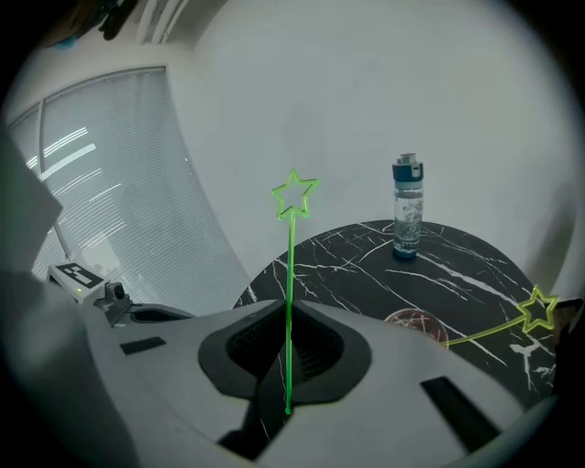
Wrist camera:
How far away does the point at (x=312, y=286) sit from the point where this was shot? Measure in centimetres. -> 34.1 centimetres
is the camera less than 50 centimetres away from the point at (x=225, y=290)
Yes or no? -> no
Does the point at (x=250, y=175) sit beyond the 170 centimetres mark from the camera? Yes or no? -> no
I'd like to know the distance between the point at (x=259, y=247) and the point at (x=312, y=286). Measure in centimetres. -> 78.1 centimetres
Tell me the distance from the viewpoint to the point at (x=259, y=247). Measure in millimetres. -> 1058 millimetres
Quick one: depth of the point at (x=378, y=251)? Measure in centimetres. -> 37.0 centimetres
